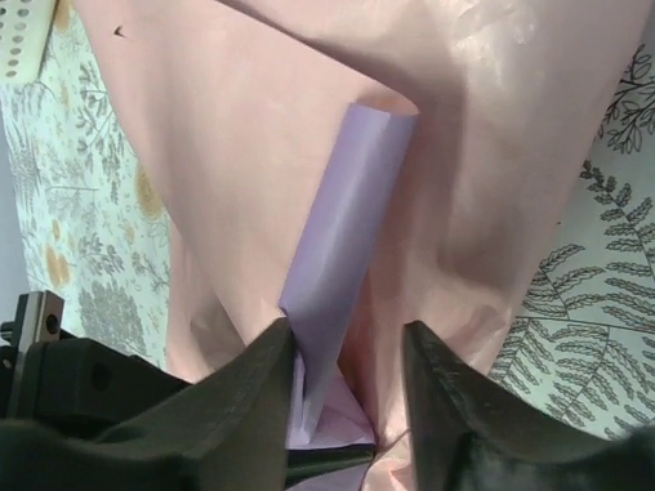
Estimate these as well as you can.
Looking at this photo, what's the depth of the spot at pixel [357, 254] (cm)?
About 13.5 cm.
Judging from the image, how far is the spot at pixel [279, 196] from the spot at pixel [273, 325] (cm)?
About 4.5 cm.
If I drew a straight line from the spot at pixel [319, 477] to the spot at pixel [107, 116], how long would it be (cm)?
About 29.8 cm.
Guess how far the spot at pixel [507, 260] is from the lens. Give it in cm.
About 15.0 cm.
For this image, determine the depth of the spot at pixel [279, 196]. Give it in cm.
About 16.5 cm.
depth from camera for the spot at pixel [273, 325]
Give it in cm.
About 13.5 cm.
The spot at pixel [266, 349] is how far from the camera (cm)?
About 11.6 cm.
